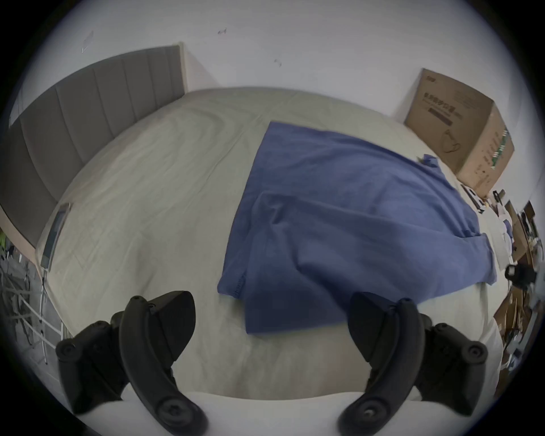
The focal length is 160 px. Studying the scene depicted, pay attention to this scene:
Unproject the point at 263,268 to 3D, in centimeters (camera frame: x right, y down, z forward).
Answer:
(-0.8, 4.4, 13.9)

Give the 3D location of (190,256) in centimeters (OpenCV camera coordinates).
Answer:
(-8.1, 3.7, 14.5)

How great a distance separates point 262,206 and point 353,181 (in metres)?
0.158

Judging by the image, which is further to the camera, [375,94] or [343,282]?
[375,94]

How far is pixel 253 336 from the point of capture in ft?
0.354

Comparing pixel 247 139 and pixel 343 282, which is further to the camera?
pixel 247 139

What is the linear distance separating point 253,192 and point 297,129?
8.76 inches

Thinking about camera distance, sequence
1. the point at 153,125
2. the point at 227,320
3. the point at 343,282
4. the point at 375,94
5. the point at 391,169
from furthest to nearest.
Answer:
1. the point at 375,94
2. the point at 153,125
3. the point at 391,169
4. the point at 343,282
5. the point at 227,320

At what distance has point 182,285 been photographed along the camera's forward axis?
12.6cm

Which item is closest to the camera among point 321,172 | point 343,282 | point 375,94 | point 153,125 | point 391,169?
point 343,282

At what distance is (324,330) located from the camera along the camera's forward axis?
0.371 feet

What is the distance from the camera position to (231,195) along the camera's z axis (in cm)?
19.6

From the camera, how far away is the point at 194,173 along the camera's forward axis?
22.1 cm

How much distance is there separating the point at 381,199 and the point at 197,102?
69.9 cm

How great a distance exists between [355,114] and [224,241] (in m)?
0.711

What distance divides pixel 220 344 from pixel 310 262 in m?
0.107

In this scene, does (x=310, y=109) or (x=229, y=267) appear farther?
(x=310, y=109)

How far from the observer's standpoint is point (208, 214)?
17.7cm

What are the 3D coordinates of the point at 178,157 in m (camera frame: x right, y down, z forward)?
(-0.170, -0.110, 0.245)

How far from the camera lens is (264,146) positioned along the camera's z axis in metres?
0.273

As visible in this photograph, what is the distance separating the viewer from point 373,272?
0.466 feet

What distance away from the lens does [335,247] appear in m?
0.158

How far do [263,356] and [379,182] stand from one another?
304 mm
